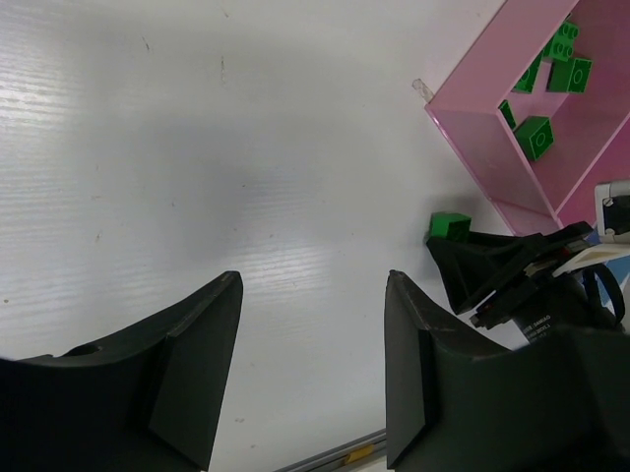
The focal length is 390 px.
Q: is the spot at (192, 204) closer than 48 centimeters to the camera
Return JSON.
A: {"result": true}
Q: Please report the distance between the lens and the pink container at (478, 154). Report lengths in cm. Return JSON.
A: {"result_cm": 35.3}
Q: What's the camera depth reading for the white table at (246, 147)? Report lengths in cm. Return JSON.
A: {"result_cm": 27.3}
